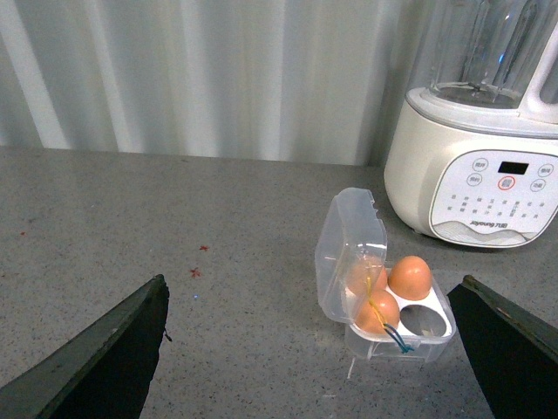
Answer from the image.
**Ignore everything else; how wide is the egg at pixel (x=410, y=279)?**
About 4.1 cm.

